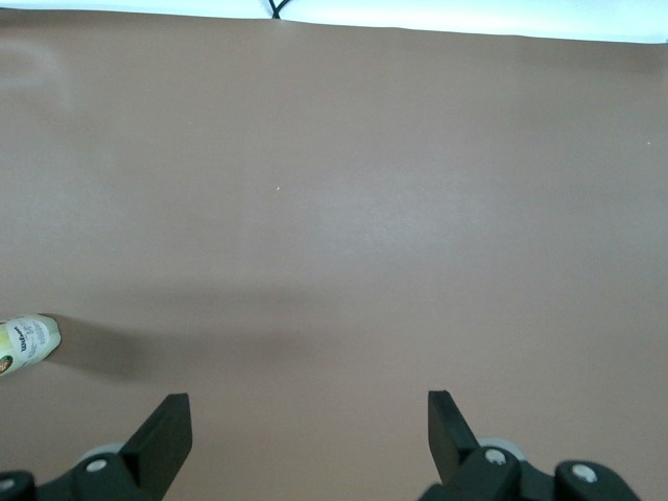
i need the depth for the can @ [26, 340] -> 548 millimeters
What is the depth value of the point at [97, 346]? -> 628 millimeters
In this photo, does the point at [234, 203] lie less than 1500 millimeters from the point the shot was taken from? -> Yep
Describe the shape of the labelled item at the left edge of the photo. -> Roughly cylindrical, partly cut off
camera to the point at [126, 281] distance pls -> 627 millimeters
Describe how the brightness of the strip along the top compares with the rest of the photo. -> Much brighter, nearly washed out
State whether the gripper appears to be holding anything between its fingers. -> No, nothing visible between them
